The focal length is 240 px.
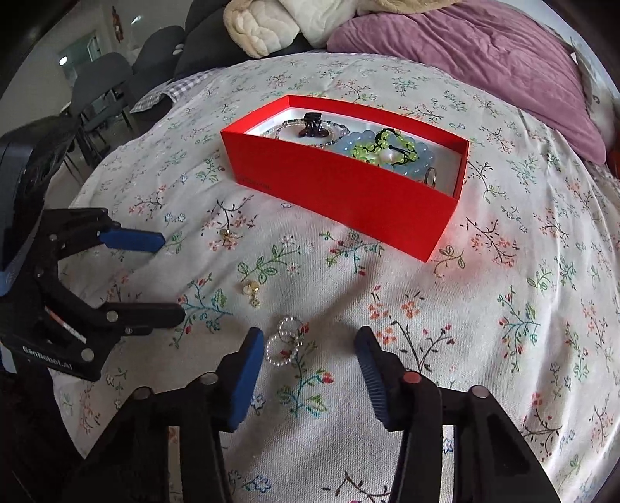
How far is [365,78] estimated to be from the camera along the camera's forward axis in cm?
28.1

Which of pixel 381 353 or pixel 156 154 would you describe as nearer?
pixel 381 353

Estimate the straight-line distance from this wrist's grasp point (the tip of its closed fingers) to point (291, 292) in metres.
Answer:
0.03

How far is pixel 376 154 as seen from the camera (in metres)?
0.15

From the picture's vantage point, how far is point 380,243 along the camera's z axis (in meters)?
0.16

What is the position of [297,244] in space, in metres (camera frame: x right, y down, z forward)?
(-0.009, -0.019, 0.159)

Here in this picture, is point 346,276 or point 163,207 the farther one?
point 163,207

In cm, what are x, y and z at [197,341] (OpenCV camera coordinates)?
(-7.1, 4.3, 13.2)

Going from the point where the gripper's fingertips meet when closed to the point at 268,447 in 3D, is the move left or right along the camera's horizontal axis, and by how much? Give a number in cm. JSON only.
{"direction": "left", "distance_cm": 2.2}

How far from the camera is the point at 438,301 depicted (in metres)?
0.13

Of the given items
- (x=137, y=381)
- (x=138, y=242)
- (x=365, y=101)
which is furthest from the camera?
(x=365, y=101)

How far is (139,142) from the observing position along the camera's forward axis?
0.35 m

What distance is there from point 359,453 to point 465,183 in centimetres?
22.9

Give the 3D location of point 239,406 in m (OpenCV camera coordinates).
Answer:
(-0.024, 0.045, 0.069)

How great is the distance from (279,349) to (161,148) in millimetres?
357

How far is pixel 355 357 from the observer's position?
117 millimetres

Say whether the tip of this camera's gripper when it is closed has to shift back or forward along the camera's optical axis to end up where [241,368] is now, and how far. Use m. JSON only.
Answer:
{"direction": "back", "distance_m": 0.046}

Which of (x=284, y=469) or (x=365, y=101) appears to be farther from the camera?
(x=365, y=101)

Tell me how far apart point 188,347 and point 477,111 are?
439mm

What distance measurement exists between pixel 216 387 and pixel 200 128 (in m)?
0.36

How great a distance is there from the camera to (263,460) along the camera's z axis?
0.289ft

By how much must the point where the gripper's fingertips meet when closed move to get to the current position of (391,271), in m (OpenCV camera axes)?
(0.049, -0.037, 0.012)

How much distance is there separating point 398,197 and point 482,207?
11.4 centimetres

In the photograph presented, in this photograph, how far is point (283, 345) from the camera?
128 millimetres

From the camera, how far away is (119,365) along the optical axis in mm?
117

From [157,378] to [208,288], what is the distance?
71mm

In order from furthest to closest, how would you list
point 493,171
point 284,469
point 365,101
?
point 365,101, point 493,171, point 284,469
